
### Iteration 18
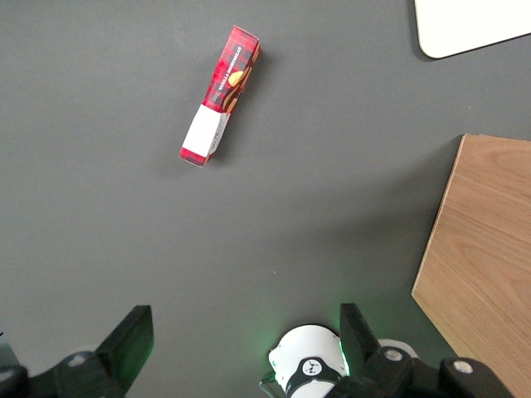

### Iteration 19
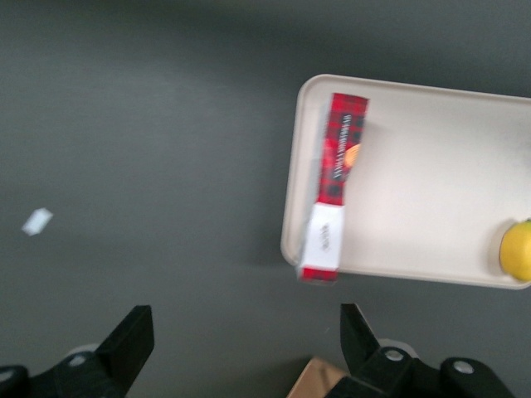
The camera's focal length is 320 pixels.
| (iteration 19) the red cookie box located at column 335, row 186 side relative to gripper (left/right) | Right |
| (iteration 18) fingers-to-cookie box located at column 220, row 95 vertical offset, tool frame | 158 mm up |
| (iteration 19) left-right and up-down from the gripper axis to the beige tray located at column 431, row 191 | 248 mm to the right, 19 mm up |
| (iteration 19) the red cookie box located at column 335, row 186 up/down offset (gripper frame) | 38 mm up |
